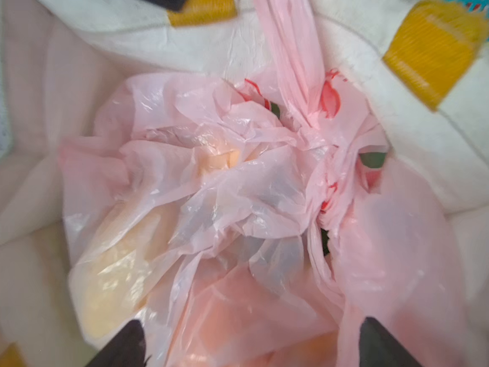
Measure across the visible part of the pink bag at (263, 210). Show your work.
Physical span ≈ 19.7 cm
Endpoints: (78, 317), (386, 140)
Span in pixels = √((386 − 78)² + (317 − 140)²) = 355 px
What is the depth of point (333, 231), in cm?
15.6
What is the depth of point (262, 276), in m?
0.163
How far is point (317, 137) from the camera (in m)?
0.166
